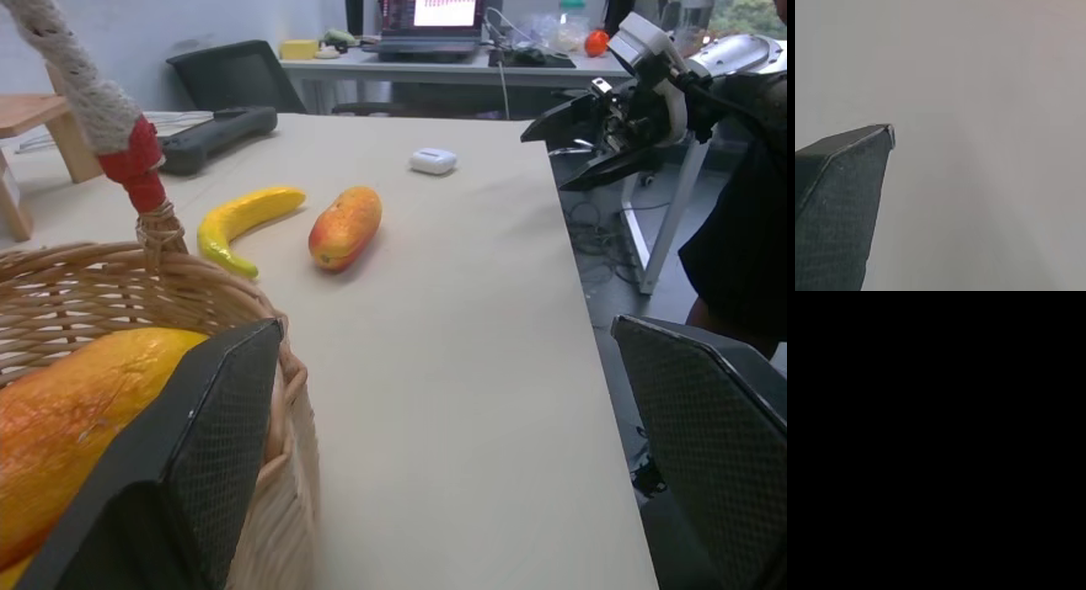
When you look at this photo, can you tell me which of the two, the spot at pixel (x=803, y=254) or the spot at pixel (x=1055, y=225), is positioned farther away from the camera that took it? That would be the spot at pixel (x=1055, y=225).
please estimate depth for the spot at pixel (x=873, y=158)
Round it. I'd say 10 cm.
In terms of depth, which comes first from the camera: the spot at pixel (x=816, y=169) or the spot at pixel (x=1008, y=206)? It's the spot at pixel (x=816, y=169).
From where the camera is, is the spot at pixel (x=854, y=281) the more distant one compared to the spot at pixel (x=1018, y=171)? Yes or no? No
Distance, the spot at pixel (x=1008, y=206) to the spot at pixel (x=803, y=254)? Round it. Close to 10 cm.
